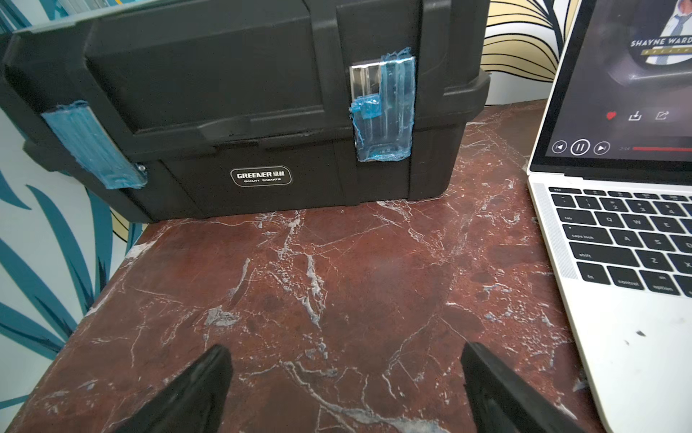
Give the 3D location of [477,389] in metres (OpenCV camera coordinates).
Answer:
(0.046, 0.057, 0.085)

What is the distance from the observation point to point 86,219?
29.9 cm

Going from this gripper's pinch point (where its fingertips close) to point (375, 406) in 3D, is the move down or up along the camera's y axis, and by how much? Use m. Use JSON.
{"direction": "down", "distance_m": 0.065}

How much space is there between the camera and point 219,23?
0.164 metres

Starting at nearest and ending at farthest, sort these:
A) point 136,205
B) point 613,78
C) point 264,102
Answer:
1. point 264,102
2. point 613,78
3. point 136,205

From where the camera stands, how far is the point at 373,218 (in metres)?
0.262

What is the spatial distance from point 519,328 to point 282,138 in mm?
228

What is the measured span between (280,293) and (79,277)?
266 mm

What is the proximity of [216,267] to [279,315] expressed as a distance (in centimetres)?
9.4

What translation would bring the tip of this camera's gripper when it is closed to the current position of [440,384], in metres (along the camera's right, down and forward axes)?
(0.063, 0.054, 0.064)

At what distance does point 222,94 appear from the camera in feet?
0.609

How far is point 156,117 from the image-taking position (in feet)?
0.651

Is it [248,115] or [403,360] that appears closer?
[403,360]

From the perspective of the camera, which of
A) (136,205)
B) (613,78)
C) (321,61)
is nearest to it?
(321,61)

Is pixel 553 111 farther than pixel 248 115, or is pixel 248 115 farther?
pixel 553 111

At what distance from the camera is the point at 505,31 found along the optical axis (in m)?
0.353

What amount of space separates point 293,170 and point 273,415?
0.181 m

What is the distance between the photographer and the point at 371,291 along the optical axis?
0.685 feet

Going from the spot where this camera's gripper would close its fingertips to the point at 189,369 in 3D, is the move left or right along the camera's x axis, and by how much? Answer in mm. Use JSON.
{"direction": "left", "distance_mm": 50}

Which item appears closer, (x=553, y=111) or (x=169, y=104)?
(x=169, y=104)

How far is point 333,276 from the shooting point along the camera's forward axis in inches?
8.77

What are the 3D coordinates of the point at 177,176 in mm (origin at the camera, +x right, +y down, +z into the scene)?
(-167, -36, 242)

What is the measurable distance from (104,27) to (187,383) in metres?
0.242

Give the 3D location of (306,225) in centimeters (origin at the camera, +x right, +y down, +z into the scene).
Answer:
(-4.4, 1.0, 26.9)

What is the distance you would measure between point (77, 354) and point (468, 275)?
34.1cm

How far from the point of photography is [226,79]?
0.179 metres

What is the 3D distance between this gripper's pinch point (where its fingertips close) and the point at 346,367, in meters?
0.094
